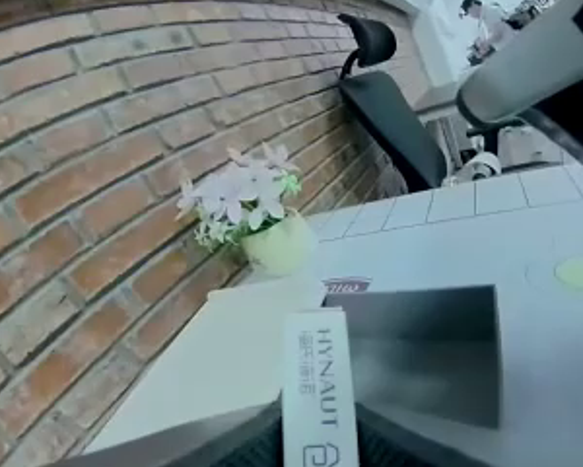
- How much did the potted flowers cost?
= The photo can't tell.
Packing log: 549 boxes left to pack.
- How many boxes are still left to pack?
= 549 boxes.
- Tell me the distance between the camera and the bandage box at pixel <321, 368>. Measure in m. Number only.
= 0.090
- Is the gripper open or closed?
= The gripper is closed on something it is holding.
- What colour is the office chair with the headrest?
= The office chair is black.
